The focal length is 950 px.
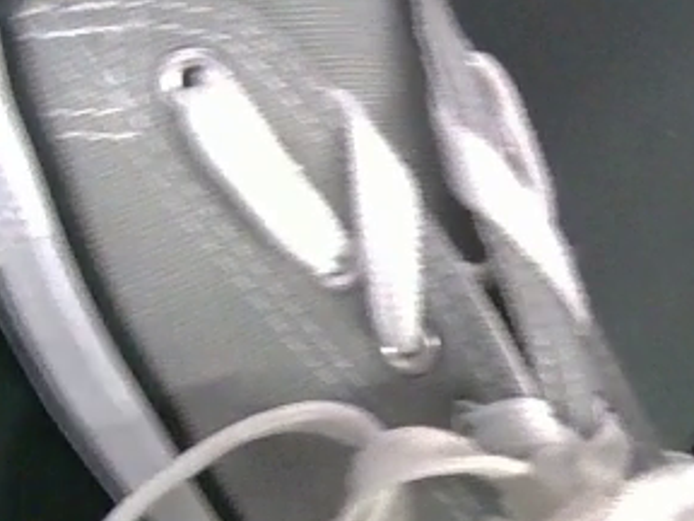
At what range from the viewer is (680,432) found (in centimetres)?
24.0

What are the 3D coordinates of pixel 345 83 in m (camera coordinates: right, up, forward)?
(0.000, 0.026, 0.143)

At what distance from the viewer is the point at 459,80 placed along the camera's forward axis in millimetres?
146

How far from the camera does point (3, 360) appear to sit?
153 mm

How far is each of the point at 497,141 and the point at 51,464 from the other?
8.5 cm

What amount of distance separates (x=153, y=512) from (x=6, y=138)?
0.187 ft

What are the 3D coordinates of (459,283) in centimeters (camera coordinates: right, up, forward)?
(1.6, -0.3, 13.6)

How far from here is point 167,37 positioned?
0.444 feet

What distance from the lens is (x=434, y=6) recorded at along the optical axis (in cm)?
15.0

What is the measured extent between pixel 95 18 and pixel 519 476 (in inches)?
3.33

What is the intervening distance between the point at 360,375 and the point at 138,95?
2.01 inches

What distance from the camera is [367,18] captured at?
148 mm

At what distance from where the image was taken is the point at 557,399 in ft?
0.428

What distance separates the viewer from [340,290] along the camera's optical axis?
0.146 m

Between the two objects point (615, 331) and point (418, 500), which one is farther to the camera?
point (615, 331)

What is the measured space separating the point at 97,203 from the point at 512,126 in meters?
0.062

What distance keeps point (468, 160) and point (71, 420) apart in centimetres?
7.4

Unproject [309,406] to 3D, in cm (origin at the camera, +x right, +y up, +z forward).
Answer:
(-0.5, -2.0, 13.4)

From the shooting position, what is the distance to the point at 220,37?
13.6cm

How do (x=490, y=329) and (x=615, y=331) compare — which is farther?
(x=615, y=331)

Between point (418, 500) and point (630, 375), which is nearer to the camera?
point (418, 500)
